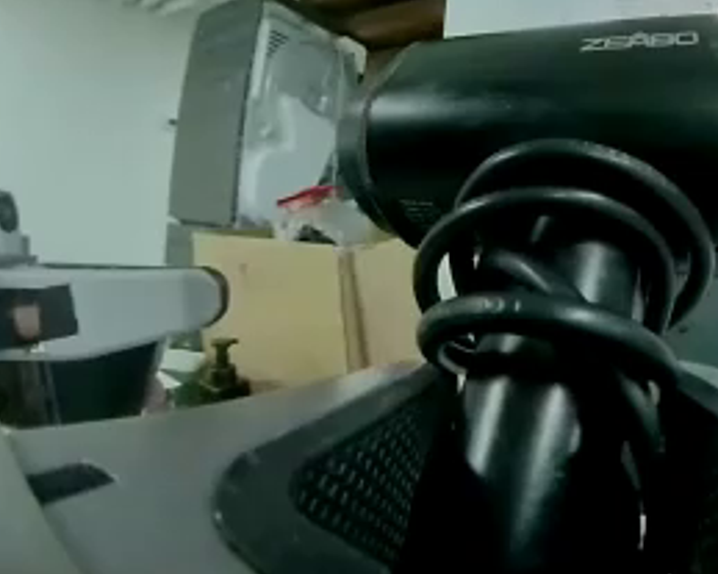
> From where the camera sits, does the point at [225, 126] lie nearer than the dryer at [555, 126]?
No.
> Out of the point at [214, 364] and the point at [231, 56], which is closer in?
point at [214, 364]
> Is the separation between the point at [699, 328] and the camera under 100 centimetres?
Yes.
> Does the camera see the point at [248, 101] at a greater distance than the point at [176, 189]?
No.
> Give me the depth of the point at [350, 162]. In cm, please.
12.5
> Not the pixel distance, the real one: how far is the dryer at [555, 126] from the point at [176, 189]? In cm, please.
179.8
